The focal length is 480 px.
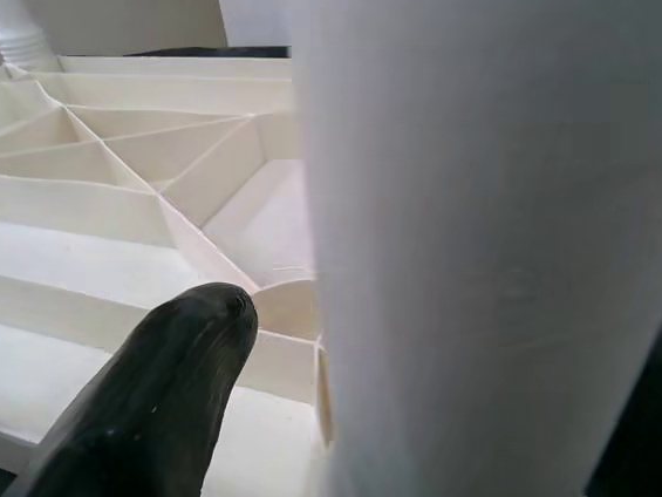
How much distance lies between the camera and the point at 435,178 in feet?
0.156

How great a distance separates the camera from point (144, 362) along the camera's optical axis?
0.064 m

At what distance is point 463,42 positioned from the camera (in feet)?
0.142

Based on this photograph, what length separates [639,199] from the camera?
42 mm

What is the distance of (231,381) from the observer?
81mm

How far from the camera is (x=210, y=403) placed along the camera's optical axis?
0.071 meters

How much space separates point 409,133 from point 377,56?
12 millimetres

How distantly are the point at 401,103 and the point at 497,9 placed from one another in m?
0.015

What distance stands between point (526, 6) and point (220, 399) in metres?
0.067

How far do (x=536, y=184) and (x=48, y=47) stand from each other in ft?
1.665

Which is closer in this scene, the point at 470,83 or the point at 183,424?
the point at 470,83

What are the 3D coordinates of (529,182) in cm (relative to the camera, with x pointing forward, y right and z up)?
(4.2, 1.8, 0.6)

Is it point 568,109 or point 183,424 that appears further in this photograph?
point 183,424

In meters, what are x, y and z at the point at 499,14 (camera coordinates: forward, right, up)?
(0.039, 0.014, 0.020)

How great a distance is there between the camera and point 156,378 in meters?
0.063

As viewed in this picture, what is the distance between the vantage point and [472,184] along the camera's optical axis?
44 mm

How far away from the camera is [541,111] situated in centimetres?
3.9

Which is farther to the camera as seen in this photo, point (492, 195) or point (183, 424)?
point (183, 424)

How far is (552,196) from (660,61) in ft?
0.043

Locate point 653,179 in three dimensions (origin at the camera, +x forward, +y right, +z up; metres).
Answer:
(0.041, 0.029, 0.006)
